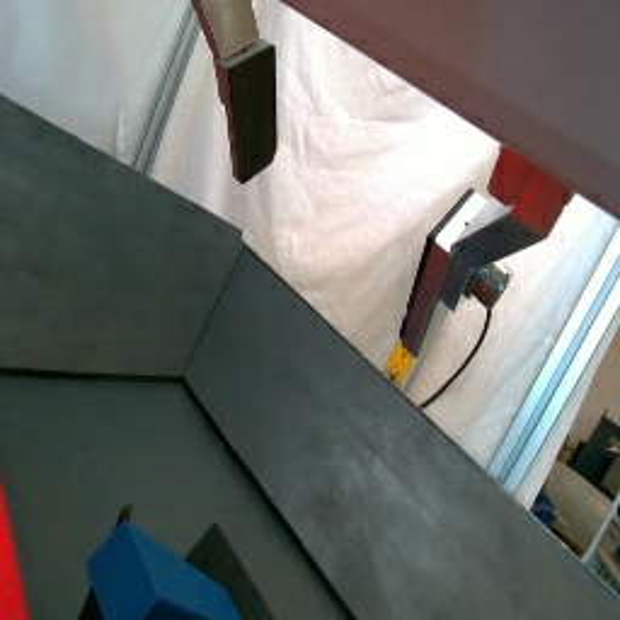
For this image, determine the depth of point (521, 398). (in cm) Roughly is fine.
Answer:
52 cm.
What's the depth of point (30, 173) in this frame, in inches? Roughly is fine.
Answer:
15 in.
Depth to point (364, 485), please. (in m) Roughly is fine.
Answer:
0.44 m.
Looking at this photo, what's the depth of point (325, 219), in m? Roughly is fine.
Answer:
0.71 m.
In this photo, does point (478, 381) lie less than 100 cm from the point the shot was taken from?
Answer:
Yep.
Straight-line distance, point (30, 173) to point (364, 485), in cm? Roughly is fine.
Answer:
44 cm.
